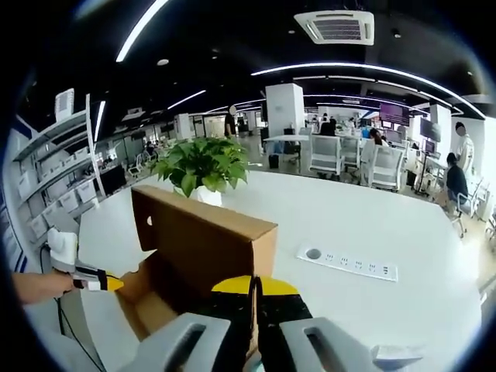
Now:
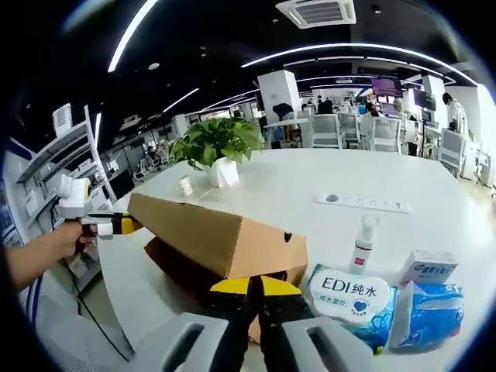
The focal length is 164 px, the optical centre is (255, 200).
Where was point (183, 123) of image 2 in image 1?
[186, 123]
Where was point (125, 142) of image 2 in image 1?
[126, 133]
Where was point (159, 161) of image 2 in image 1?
[156, 158]
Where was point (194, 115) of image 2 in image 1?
[198, 115]
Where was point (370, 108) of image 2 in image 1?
[374, 134]
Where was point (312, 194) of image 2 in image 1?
[293, 243]
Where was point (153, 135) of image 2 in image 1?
[154, 130]
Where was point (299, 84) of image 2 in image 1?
[306, 99]
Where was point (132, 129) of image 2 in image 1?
[135, 121]
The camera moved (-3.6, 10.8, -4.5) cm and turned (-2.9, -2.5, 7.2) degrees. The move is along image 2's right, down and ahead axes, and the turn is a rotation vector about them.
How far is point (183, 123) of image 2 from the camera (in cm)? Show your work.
Same point in image 1: (186, 123)
Lens distortion: too large to triangulate
Depth ≈ 555.9 cm
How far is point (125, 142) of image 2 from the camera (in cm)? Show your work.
Same point in image 1: (126, 133)
Lens distortion: too large to triangulate
Depth ≈ 452.5 cm
